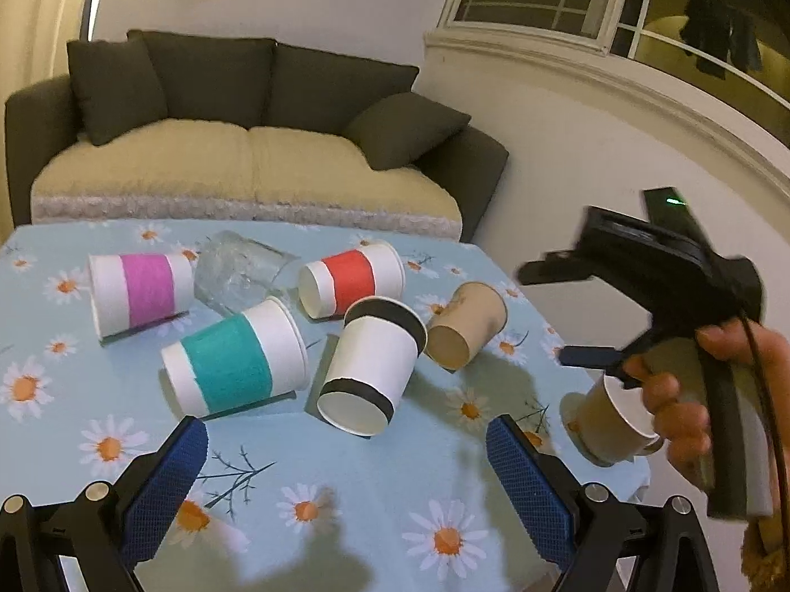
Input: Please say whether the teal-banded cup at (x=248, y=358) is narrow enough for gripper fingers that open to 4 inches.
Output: Yes.
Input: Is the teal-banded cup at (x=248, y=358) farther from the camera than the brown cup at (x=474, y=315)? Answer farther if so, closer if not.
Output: closer
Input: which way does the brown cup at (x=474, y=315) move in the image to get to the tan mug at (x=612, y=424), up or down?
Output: down
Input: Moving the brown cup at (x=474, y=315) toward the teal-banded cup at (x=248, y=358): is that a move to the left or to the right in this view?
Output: left
